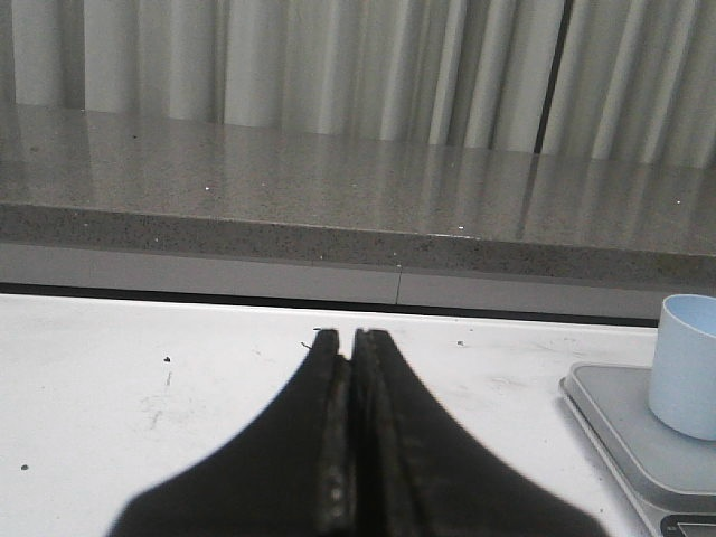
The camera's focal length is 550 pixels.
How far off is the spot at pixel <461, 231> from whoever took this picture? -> Approx. 60.5 cm
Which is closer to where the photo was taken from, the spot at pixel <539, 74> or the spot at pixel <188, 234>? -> The spot at pixel <188, 234>
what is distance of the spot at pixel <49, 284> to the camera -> Approx. 57.7 cm
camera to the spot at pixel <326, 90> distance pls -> Approx. 100.1 cm
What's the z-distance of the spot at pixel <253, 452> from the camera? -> Approx. 7.1 cm
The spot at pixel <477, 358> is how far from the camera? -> Approx. 53.7 cm
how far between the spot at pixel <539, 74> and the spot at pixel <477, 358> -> Approx. 69.3 cm
